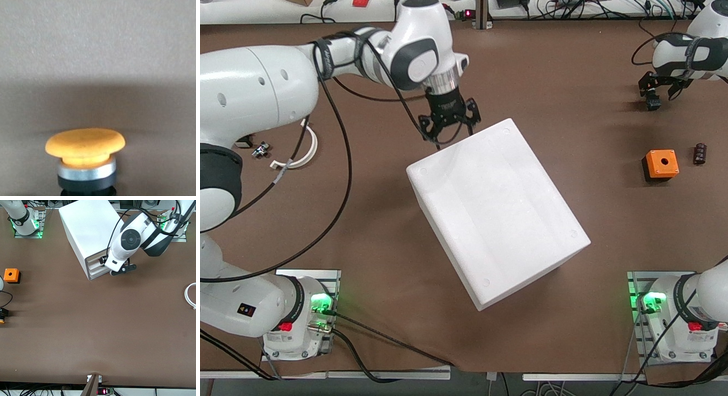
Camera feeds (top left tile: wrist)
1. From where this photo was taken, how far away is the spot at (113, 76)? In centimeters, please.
~17.7 centimeters
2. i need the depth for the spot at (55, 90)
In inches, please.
~7.0 inches
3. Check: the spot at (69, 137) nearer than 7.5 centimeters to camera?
no
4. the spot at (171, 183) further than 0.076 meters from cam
yes
